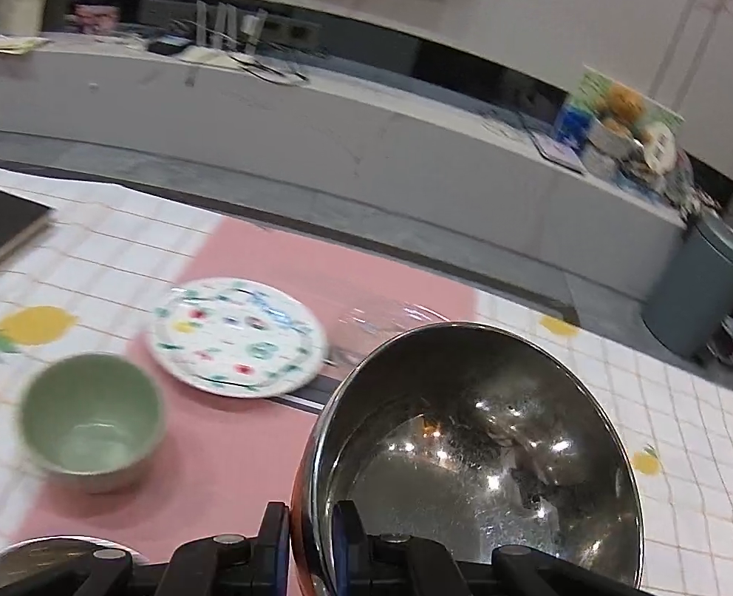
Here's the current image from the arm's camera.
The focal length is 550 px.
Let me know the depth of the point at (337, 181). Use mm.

About 1567 mm.

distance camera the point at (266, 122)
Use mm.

About 1478 mm.

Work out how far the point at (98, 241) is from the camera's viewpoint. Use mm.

About 511 mm.

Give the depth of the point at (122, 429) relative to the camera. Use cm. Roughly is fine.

About 34 cm.

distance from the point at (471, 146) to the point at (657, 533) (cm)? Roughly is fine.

About 124 cm.

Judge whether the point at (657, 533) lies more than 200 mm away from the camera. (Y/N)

Y.

